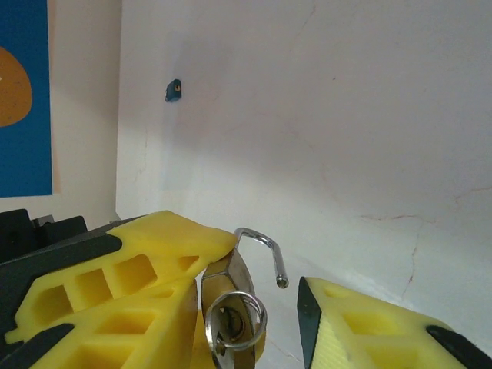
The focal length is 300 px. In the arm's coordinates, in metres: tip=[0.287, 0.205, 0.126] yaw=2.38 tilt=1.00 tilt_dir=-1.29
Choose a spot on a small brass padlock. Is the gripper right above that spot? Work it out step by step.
Small brass padlock: pixel (231, 280)
Spot straight below the gripper: (420, 243)
Offset right in the picture ≈ 0.002 m
Offset up in the picture ≈ 0.006 m, after correcting for the viewing angle (in raw pixels, the point is below the landing spot)
Picture right, in the arm's axes = (cos(yaw), sin(yaw)) = (cos(2.38), sin(2.38)) = (-0.724, 0.690)
Picture up, in the arm's axes = (-sin(yaw), cos(yaw)) = (-0.690, -0.724)
Move = offset right × picture right + offset up × picture up = 0.002 × (-0.724, 0.690) + 0.006 × (-0.690, -0.724) = (-0.006, -0.003) m
Target = tip + move = (0.287, 0.205) + (-0.006, -0.003) = (0.281, 0.202) m
Length of the move = √((-0.006)² + (-0.003)²) = 0.007 m
Lined up (within 0.02 m)? 0.007 < 0.02, so yes
